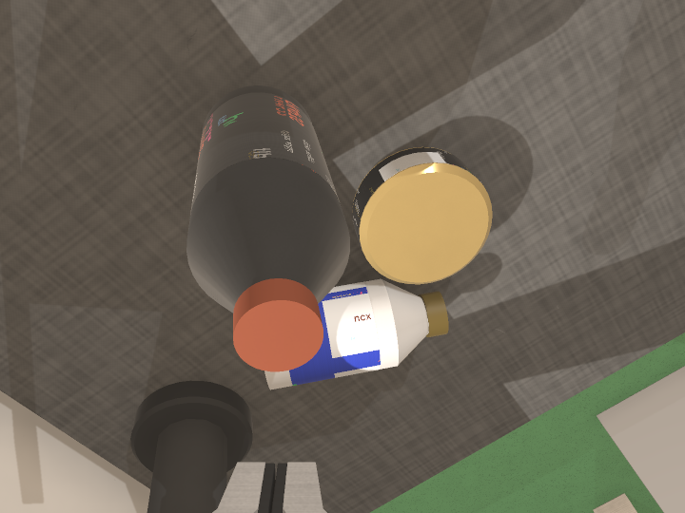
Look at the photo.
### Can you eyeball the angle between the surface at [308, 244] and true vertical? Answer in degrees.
29°

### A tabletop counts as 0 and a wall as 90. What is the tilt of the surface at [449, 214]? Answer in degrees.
0°

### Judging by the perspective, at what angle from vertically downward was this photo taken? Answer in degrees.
32°

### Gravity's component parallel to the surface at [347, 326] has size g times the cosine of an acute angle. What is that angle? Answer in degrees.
47°

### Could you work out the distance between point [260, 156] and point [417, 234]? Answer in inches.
6 inches

